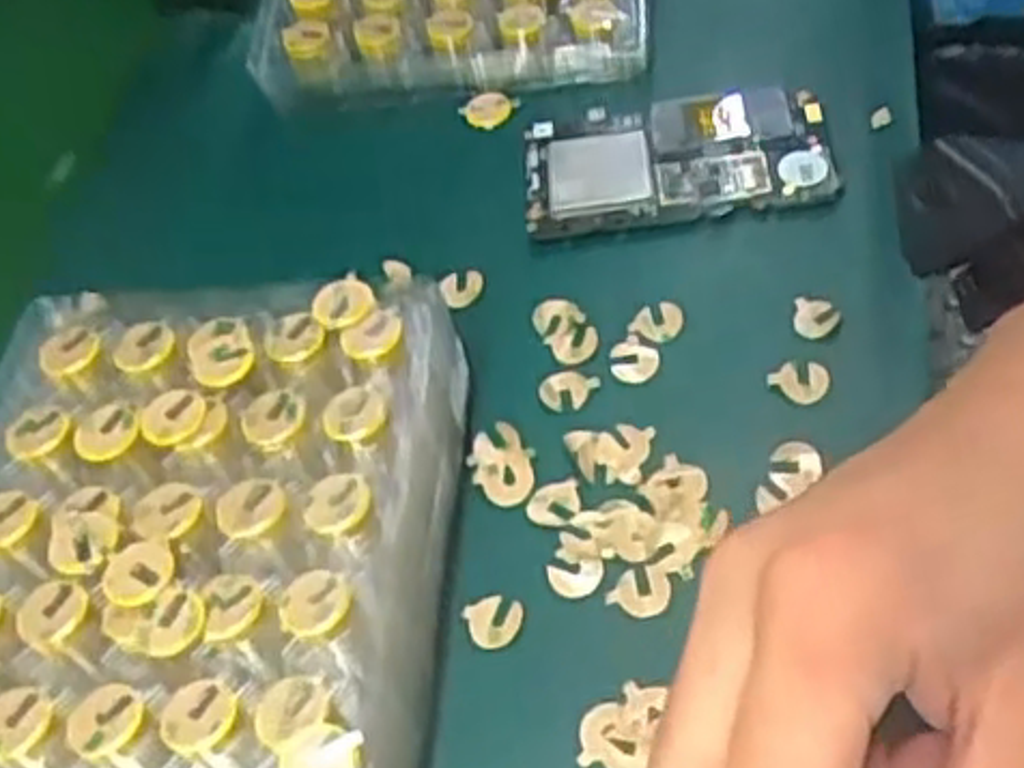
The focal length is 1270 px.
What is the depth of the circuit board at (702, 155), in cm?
52.2
